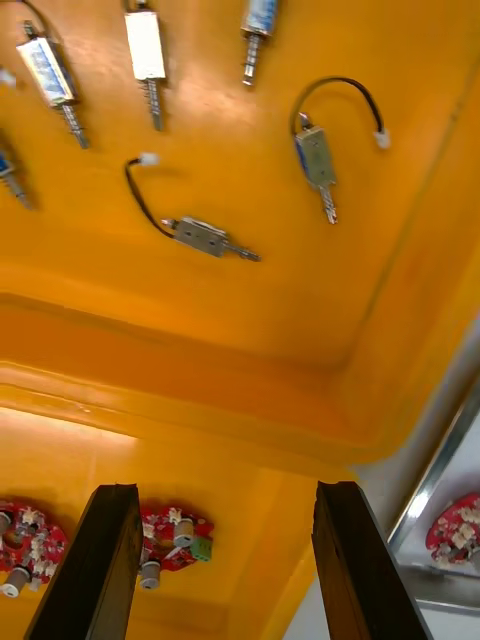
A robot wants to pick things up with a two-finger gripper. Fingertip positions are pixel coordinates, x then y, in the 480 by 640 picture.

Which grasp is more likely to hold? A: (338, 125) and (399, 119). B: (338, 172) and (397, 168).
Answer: A

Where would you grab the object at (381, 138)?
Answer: [[340, 126], [384, 89]]

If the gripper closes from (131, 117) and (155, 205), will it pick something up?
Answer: Yes

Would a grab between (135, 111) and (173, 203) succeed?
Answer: Yes

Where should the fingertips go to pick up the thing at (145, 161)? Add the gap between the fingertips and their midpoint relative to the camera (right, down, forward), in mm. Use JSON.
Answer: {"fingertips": [[143, 135], [149, 185]], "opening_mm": 26, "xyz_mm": [-46, -82, 215]}

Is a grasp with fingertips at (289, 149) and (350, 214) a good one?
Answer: No

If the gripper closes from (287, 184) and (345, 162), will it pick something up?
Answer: Yes

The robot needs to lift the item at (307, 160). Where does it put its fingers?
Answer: [[287, 191], [348, 167]]

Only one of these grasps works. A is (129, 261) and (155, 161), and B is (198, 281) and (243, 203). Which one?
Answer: B

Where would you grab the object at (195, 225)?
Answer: [[207, 268], [231, 213]]

